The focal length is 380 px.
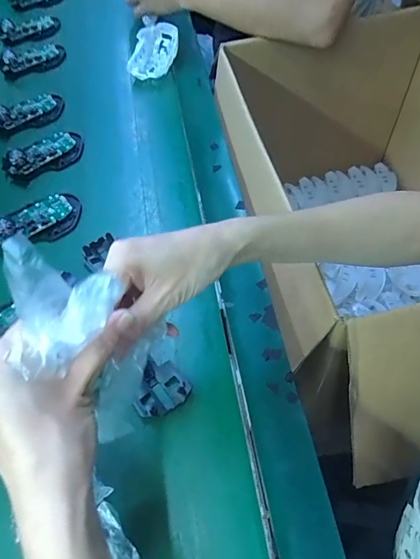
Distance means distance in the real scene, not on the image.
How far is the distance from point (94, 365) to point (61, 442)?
0.156 ft

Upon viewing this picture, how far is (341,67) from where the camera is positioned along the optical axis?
0.676m

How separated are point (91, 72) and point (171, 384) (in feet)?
1.910

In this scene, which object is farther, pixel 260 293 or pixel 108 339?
pixel 260 293

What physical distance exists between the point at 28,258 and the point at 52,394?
0.236ft

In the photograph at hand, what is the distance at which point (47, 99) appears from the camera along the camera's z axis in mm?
643

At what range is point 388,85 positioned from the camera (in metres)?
0.728

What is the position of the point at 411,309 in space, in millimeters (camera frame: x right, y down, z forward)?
(174, 28, 330)

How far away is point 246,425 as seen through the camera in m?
0.336

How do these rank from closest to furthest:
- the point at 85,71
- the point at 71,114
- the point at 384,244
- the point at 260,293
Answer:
the point at 384,244 → the point at 260,293 → the point at 71,114 → the point at 85,71

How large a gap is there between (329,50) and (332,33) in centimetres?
3.1

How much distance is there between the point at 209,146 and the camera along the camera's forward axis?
56.9cm

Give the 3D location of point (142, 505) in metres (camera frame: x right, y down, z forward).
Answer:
(-0.057, 0.192, 0.297)

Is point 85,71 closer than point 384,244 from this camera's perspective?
No

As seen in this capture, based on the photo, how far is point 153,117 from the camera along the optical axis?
2.020ft

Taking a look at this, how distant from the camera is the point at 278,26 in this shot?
24.72 inches

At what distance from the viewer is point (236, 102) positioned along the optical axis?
0.548 m

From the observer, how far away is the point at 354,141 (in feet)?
2.696

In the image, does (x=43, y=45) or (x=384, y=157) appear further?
(x=384, y=157)

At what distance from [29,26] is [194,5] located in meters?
0.327

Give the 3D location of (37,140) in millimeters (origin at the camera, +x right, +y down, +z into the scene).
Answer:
(-249, -194, 585)

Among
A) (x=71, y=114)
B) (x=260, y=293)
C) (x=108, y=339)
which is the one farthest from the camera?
(x=71, y=114)

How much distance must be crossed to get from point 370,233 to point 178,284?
179 mm
